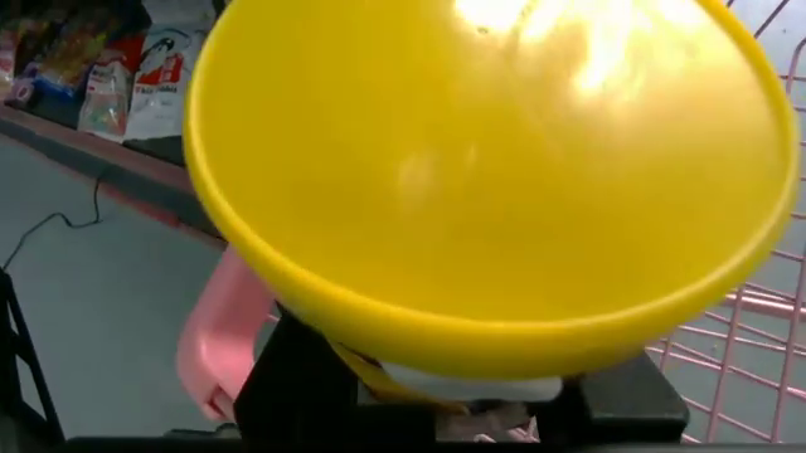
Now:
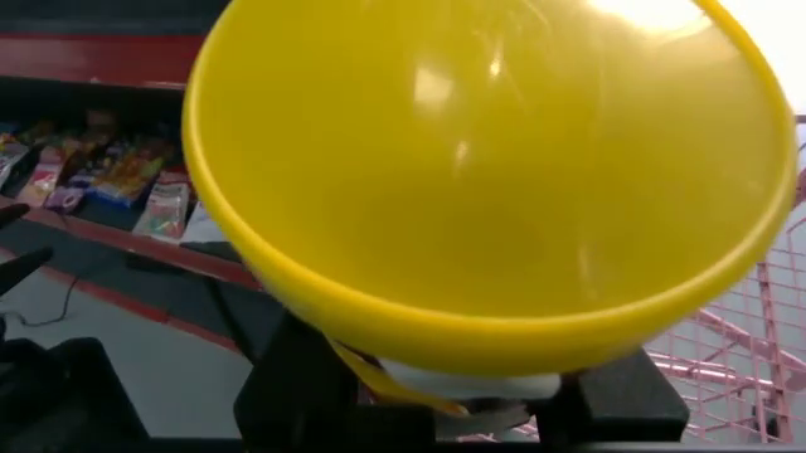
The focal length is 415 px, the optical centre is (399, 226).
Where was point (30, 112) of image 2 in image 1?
out of view
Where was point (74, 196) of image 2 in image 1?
[27, 88]
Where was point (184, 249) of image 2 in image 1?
[127, 150]
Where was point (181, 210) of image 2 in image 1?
[122, 99]
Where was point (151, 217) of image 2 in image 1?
[92, 108]
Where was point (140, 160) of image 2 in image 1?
[84, 37]
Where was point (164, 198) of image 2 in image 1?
[101, 83]
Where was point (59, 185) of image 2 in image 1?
[16, 75]
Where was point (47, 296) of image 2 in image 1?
[82, 199]
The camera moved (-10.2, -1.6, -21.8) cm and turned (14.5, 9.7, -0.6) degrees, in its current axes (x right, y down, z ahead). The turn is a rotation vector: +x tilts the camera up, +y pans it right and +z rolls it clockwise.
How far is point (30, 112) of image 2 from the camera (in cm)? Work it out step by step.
In image 1: out of view, so can't triangulate
Depth by eye ≈ 121.9 cm
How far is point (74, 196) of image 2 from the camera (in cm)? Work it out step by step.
In image 1: (27, 88)
Lens distortion: small
With the camera's turn undone = (27, 88) rotated by (-14.5, -9.7, 0.6) degrees = (-94, 178)
Parallax in x = -94 − 74 = -168 px
Pixels from centre = -94 − 399 = -493 px
Depth = (focal length × move right − pixels from centre × move ahead) ÷ parallax = (415 × (-10.2) − (-493) × (-21.8)) ÷ (-168) = (-4233 − 10747.4) ÷ (-168) = -14980.4 ÷ (-168) = 89.2 cm
